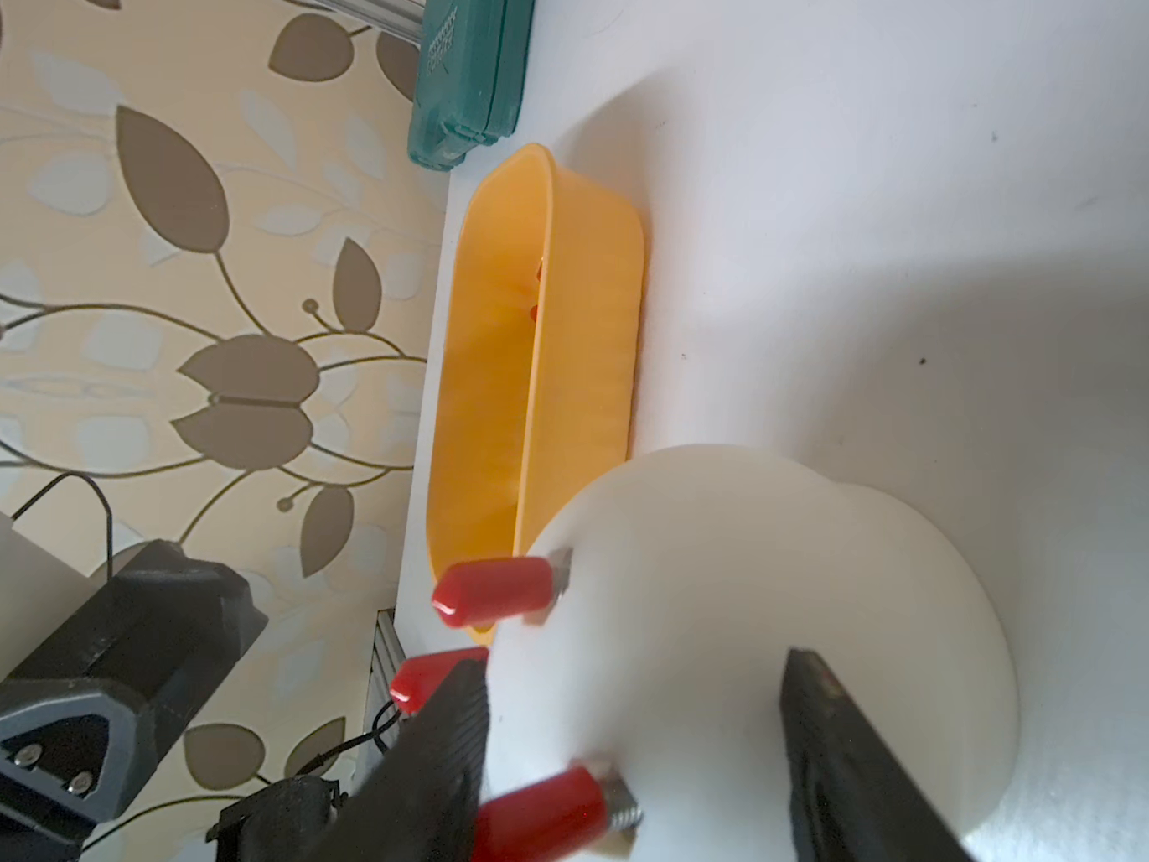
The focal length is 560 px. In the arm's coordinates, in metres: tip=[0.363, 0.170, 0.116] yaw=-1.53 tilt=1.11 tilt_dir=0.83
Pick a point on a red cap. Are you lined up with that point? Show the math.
Red cap: at (406, 688)
Going straight down, the gripper lands at: (649, 689)
Offset right in the picture ≈ -0.057 m
Offset up in the picture ≈ -0.009 m
Picture right, in the arm's axes = (cos(yaw), sin(yaw)) = (cos(-1.53), sin(-1.53)) = (0.041, -0.999)
Picture up, in the arm's axes = (-sin(yaw), cos(yaw)) = (0.999, 0.041)
Move = offset right × picture right + offset up × picture up = -0.057 × (0.041, -0.999) + (-0.009) × (0.999, 0.041) = (-0.011, 0.057) m
Goal = tip + move = (0.363, 0.170) + (-0.011, 0.057) = (0.352, 0.227) m
Distance to move = √((-0.011)² + 0.057²) = 0.058 m
Lined up (within 0.02 m)? 0.058 ≥ 0.02, so no
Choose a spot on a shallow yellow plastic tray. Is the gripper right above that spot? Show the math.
Shallow yellow plastic tray: at (534, 401)
Going straight down, the gripper lands at: (649, 689)
Offset right in the picture ≈ -0.155 m
Offset up in the picture ≈ 0.073 m
Picture right, in the arm's axes = (cos(yaw), sin(yaw)) = (cos(-1.53), sin(-1.53)) = (0.041, -0.999)
Picture up, in the arm's axes = (-sin(yaw), cos(yaw)) = (0.999, 0.041)
Move = offset right × picture right + offset up × picture up = -0.155 × (0.041, -0.999) + 0.073 × (0.999, 0.041) = (0.067, 0.158) m
Goal = tip + move = (0.363, 0.170) + (0.067, 0.158) = (0.430, 0.328) m
Distance to move = √(0.067² + 0.158²) = 0.172 m
Lined up (within 0.02 m)? 0.172 ≥ 0.02, so no
